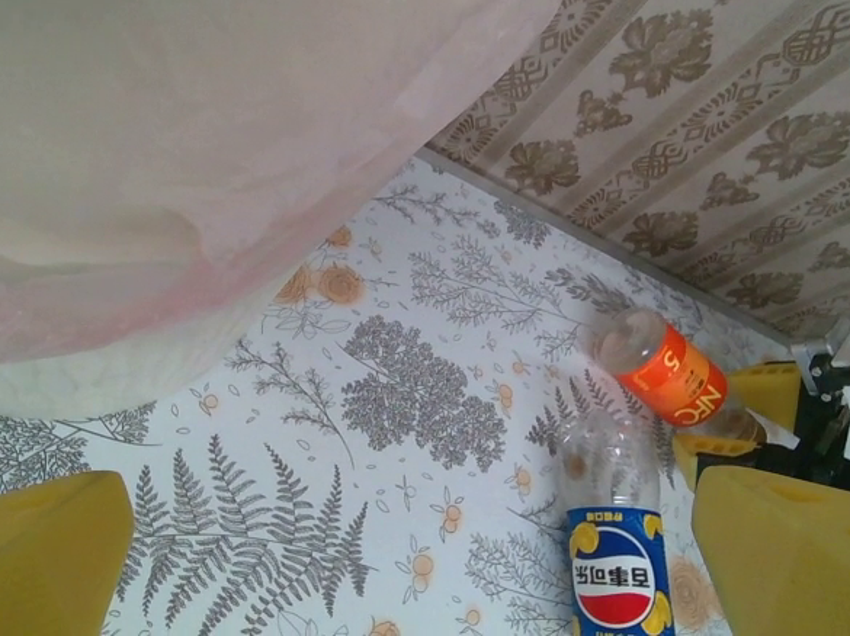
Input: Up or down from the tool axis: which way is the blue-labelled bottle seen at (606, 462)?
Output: Down
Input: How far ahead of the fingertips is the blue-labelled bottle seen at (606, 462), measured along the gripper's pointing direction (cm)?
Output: 25.4 cm
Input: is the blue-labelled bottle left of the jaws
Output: No
